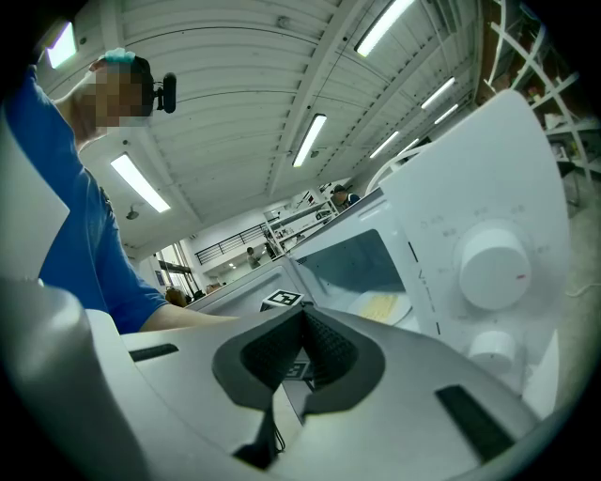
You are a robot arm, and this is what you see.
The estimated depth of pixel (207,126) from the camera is 126.3 cm.
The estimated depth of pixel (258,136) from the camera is 188.6 cm.
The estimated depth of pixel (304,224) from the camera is 349.1 cm.
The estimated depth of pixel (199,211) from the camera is 276.7 cm.
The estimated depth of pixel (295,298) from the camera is 25.2 cm.
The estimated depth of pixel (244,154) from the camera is 208.9 cm.
